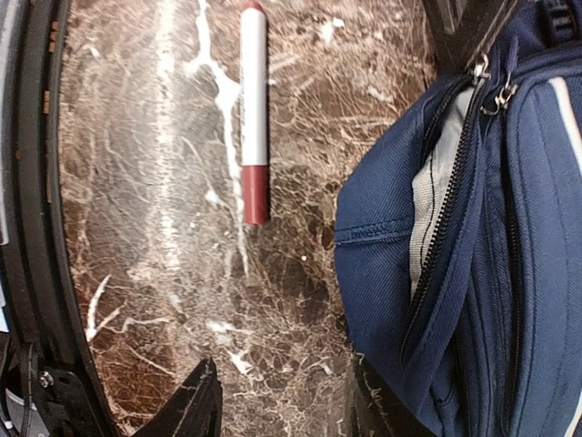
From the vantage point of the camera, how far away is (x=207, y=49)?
15.3cm

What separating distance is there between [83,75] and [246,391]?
230mm

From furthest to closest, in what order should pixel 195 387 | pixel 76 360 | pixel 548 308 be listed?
pixel 76 360, pixel 548 308, pixel 195 387

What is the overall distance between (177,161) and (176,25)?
0.08 metres

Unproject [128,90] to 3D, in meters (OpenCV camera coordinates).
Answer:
(-0.089, -0.074, 0.155)

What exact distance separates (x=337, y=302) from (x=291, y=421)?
100 mm

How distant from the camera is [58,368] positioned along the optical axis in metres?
0.18

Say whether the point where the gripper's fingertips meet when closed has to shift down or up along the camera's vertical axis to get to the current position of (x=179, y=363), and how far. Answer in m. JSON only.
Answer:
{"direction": "down", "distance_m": 0.042}

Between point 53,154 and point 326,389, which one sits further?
point 326,389

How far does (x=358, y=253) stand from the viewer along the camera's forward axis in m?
0.13

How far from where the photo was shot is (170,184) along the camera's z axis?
0.538 ft

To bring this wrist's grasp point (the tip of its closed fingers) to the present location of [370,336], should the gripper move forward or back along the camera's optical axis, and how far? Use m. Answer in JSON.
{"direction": "forward", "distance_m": 0.035}

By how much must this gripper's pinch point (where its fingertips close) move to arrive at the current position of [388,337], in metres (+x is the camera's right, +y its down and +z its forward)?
(0.045, -0.002, 0.027)

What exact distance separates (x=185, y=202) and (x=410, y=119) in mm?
121

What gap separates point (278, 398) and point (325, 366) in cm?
4.0

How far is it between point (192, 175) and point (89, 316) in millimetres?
120

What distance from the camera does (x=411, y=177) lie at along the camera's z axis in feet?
0.38

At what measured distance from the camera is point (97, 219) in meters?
0.17

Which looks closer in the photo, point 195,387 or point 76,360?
point 195,387

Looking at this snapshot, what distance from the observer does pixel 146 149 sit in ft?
0.53

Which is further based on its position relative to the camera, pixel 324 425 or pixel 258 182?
pixel 324 425

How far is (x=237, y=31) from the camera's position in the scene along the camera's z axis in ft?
0.50

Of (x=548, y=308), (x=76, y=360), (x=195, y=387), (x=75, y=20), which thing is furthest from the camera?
(x=76, y=360)

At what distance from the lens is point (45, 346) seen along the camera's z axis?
0.583ft

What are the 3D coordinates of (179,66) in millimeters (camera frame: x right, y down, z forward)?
(-58, -86, 154)

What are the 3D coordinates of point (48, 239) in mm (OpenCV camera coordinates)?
(-155, 14, 166)

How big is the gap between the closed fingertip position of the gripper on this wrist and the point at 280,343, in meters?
0.09
